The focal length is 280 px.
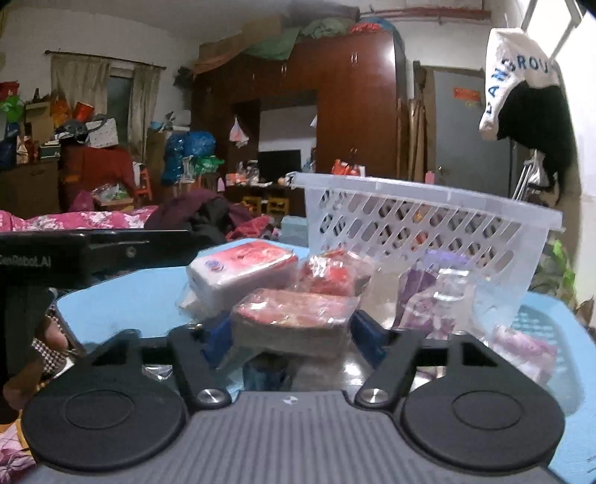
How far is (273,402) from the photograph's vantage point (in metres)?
0.06

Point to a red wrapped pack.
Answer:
(294, 316)

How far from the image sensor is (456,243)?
0.21 metres

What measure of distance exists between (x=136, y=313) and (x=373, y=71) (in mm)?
2610

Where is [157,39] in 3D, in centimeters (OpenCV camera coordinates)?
(-203.5, -305.2, 282.1)

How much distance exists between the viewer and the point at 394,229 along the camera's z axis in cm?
23.5

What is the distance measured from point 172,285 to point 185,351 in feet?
0.89

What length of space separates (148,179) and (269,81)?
1978 millimetres

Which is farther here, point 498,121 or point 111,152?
point 111,152

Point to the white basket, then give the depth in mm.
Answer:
(428, 223), 214 mm

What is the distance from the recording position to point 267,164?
3160mm

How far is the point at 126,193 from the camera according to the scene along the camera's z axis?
2631mm

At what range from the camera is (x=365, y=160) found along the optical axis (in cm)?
232.6

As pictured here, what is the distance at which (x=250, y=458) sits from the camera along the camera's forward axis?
4.1cm

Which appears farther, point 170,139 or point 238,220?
point 170,139

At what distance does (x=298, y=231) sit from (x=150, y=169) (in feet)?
7.43

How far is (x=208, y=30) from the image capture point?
9.917 ft

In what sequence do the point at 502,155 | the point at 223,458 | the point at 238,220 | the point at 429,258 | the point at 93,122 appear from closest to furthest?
1. the point at 223,458
2. the point at 429,258
3. the point at 238,220
4. the point at 502,155
5. the point at 93,122

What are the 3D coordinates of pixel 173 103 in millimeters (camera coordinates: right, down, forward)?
(-1782, -2106, 3366)
